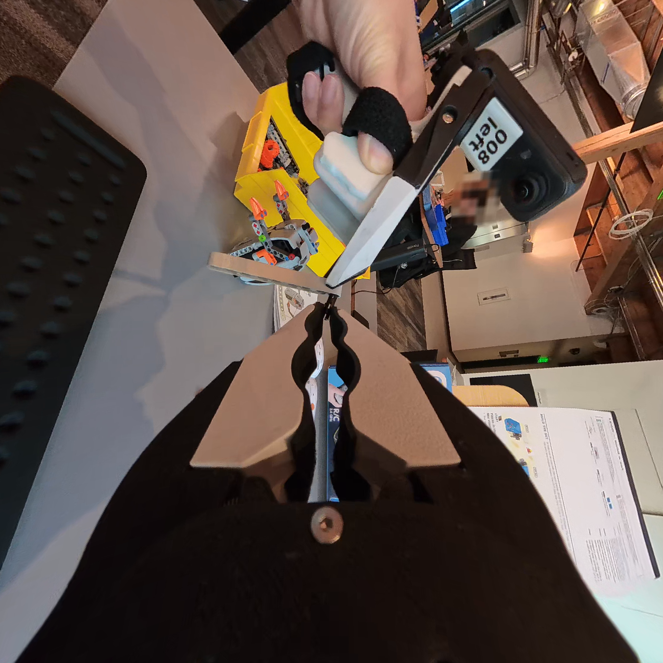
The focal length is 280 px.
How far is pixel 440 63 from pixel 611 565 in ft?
2.349

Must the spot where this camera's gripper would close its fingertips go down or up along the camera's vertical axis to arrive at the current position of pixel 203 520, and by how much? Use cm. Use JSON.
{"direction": "down", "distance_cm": 4.8}

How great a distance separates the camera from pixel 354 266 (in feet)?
0.489

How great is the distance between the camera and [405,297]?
4.167 m

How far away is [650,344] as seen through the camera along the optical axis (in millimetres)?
4682

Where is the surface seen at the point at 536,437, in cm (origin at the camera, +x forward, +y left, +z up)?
(50.9, -37.4, -19.4)

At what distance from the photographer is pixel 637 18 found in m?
3.673

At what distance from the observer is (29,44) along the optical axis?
811 mm

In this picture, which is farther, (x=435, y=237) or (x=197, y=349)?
(x=435, y=237)

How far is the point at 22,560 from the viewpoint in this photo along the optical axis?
0.189 m

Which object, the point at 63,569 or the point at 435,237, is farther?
the point at 435,237

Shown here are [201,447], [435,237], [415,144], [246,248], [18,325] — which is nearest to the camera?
[201,447]

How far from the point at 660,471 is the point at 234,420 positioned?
197.91 inches

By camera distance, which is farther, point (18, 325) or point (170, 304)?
point (170, 304)

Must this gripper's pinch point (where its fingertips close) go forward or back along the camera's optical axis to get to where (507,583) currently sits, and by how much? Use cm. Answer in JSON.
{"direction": "back", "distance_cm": 11.0}

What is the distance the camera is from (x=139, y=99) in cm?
31.1

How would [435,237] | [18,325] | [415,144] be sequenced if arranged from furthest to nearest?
[435,237]
[18,325]
[415,144]

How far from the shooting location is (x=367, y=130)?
0.455 feet

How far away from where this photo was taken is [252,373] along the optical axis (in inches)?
3.56

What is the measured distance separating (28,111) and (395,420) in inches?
13.56

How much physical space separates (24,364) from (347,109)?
27.2cm

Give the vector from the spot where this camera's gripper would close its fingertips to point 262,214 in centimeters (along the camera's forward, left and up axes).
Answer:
(15.5, 7.4, 11.6)

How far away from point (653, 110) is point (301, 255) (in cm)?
385.4

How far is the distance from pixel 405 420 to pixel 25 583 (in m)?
0.294

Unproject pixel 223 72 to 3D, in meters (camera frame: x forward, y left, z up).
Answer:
(0.438, 0.170, 0.407)

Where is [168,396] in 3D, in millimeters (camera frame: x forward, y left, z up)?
(289, 170, -68)

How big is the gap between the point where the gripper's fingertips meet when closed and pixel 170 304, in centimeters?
23.4
